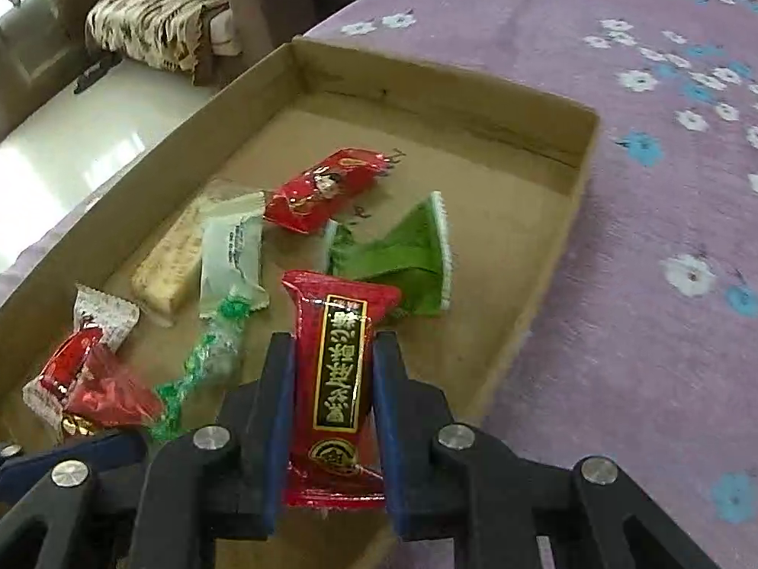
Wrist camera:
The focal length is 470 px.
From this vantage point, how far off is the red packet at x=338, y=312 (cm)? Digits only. 12.4
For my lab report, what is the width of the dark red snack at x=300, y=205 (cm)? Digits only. 2.3
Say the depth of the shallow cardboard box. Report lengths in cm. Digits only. 24.0
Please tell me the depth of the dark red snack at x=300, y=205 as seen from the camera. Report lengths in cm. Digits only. 21.9
